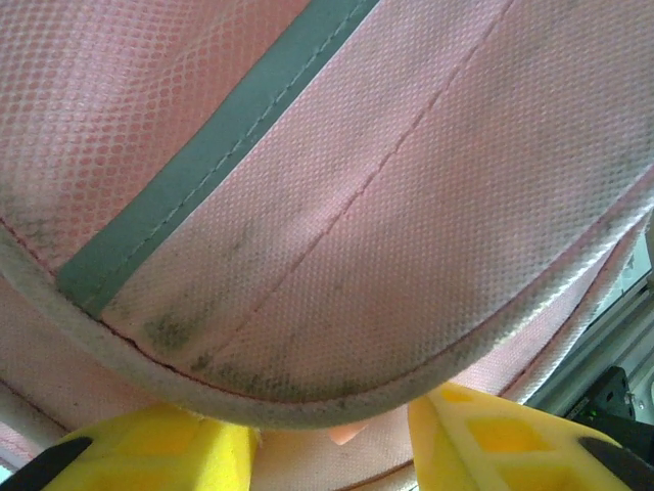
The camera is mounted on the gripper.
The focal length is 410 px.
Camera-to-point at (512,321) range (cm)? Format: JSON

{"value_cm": 6.8}

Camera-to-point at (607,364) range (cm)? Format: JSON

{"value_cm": 44.9}

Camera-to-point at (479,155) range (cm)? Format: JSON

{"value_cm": 7.3}

